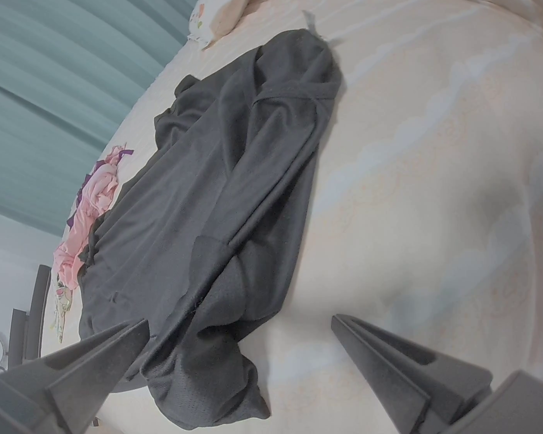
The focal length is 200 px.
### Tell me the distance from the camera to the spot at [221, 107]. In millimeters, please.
roughly 178 mm

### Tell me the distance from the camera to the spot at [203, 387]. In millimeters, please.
roughly 79 mm

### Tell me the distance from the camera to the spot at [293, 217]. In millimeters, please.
roughly 123 mm

